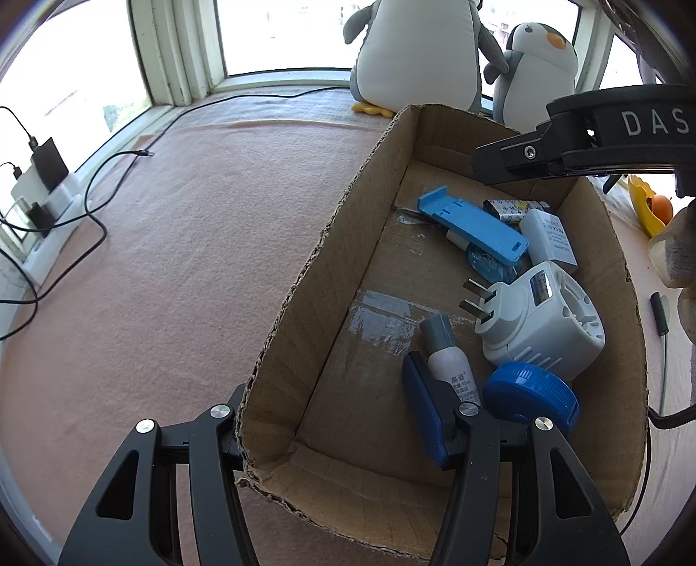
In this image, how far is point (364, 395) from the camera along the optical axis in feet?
0.393

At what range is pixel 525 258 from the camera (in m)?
0.161

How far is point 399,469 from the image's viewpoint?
10.1 cm

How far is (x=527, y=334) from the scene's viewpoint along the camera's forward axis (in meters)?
0.094

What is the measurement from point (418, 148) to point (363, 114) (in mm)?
131

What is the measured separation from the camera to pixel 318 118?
28.5 cm

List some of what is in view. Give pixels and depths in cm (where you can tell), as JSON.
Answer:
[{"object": "black pen", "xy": [658, 313]}, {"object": "open cardboard box", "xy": [303, 277], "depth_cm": 8.6}, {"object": "white charger block", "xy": [551, 237], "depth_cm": 14.3}, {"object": "blue phone stand", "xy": [473, 226], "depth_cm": 15.5}, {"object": "blue round case", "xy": [531, 396], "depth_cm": 7.6}, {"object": "white plug adapter", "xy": [539, 322], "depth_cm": 9.0}]

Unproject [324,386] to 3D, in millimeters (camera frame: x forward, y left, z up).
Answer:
(121, 9, -46)

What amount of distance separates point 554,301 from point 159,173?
1.173 ft

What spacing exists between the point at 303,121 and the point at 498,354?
30.2cm

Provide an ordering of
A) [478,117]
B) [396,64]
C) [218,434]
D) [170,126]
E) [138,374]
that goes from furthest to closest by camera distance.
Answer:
[170,126], [396,64], [478,117], [138,374], [218,434]

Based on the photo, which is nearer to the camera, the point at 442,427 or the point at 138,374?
the point at 442,427

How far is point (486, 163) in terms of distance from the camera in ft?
0.322

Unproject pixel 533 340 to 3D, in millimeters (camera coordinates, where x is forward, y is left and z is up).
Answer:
(91, -81, -22)

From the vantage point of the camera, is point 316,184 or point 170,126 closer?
point 316,184

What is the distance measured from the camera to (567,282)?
10.5cm

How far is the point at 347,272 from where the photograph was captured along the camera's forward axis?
128 millimetres

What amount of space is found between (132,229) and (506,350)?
292 millimetres
